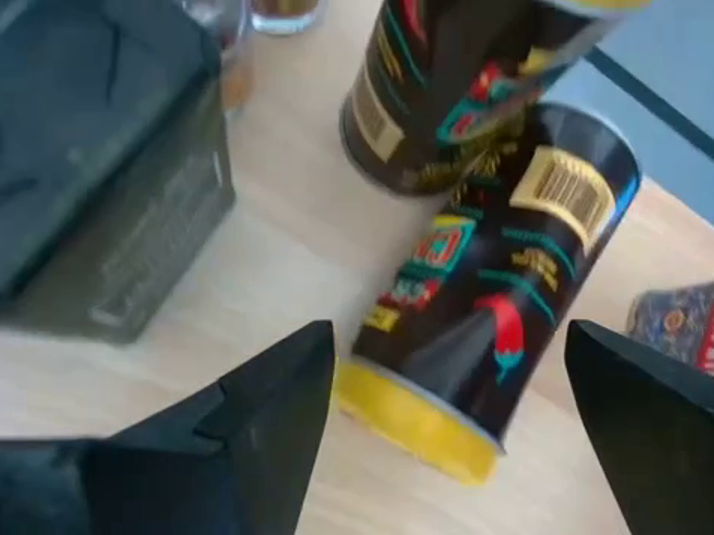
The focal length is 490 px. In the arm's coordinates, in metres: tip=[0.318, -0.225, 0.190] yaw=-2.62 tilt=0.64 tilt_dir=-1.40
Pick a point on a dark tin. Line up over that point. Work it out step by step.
Dark tin: at (66, 191)
Going straight down, the gripper lands at: (440, 351)
Gap right in the picture: about -0.068 m
Gap up in the picture: about 0.017 m
Picture right, in the arm's axes = (cos(yaw), sin(yaw)) = (cos(-2.62), sin(-2.62)) = (-0.867, -0.498)
Picture up, in the arm's axes = (-sin(yaw), cos(yaw)) = (0.498, -0.867)
Move = gap right * picture right + gap up * picture up = -0.068 * (-0.867, -0.498) + 0.017 * (0.498, -0.867) = (0.067, 0.019) m
Goal = tip + move = (0.318, -0.225) + (0.067, 0.019) = (0.385, -0.206) m
Distance to move = sqrt(0.067^2 + 0.019^2) = 0.070 m
Lined up to begin with (within 0.02 m)? 0.070 >= 0.02, so no
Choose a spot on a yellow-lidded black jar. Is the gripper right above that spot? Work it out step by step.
Yellow-lidded black jar: at (494, 325)
Going straight down, the gripper lands at: (440, 351)
Gap right in the picture: about 0.014 m
Gap up in the picture: about 0.006 m
Picture right, in the arm's axes = (cos(yaw), sin(yaw)) = (cos(-2.62), sin(-2.62)) = (-0.867, -0.498)
Picture up, in the arm's axes = (-sin(yaw), cos(yaw)) = (0.498, -0.867)
Move = gap right * picture right + gap up * picture up = 0.014 * (-0.867, -0.498) + 0.006 * (0.498, -0.867) = (-0.009, -0.012) m
Goal = tip + move = (0.318, -0.225) + (-0.009, -0.012) = (0.309, -0.237) m
Distance to move = sqrt((-0.009)^2 + (-0.012)^2) = 0.015 m
Lined up (within 0.02 m)? 0.015 < 0.02, so yes
